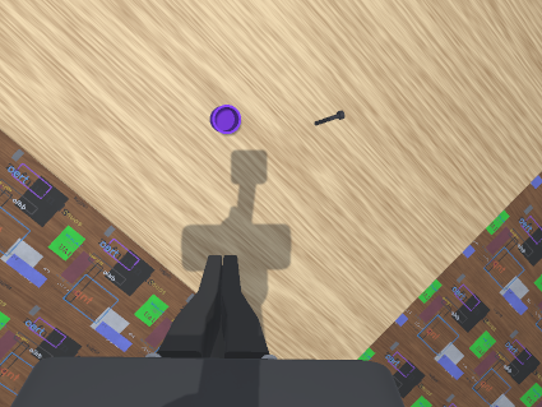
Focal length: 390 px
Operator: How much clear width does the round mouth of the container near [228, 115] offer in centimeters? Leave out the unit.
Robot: 2.8
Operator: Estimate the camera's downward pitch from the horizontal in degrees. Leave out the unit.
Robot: 72
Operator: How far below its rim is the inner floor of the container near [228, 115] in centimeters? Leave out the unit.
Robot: 3.6
